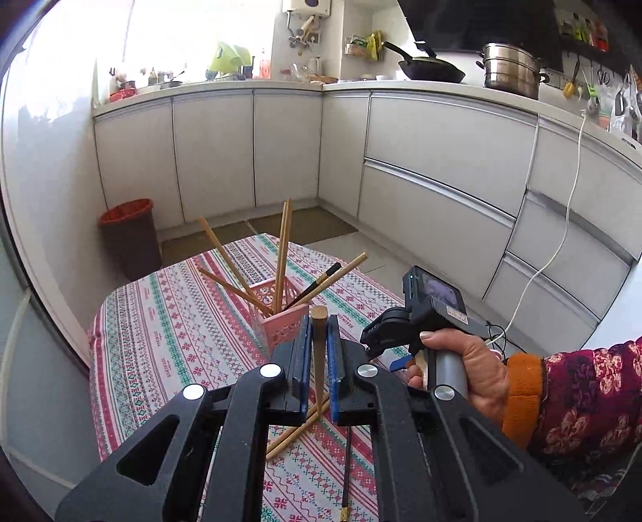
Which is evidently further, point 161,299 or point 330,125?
point 330,125

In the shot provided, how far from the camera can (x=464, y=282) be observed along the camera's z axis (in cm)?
80.0

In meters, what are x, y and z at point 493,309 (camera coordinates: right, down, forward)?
(0.606, 0.166, 0.707)

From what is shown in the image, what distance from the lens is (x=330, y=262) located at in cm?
59.4

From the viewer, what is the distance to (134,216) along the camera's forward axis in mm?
733

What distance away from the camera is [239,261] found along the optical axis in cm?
56.0

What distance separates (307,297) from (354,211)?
0.996 meters

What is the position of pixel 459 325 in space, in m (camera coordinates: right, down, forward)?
(0.128, 0.058, 0.199)

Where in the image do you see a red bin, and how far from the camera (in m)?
[129, 237], 0.756 m

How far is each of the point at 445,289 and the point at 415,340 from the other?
0.308 ft

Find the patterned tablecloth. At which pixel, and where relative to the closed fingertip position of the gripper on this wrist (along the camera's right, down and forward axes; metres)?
[169,341], offset (-0.265, 0.104, 0.227)

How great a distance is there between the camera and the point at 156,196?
0.976 metres

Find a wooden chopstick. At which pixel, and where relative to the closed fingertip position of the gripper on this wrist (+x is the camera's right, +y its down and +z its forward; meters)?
(319, 353), offset (-0.001, 0.014, -0.005)

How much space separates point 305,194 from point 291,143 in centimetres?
33.8

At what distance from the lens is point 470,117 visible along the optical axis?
580 millimetres

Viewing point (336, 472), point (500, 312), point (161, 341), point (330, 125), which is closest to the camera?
point (336, 472)

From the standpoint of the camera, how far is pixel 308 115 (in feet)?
3.889

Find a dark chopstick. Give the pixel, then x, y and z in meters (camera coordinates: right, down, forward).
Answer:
(347, 470), at (0.032, 0.249, 0.218)

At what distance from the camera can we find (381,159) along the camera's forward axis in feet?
3.231

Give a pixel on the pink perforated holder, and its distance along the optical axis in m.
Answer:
(281, 325), 0.319 m

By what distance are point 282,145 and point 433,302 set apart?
123.6 centimetres

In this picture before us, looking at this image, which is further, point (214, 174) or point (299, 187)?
point (299, 187)
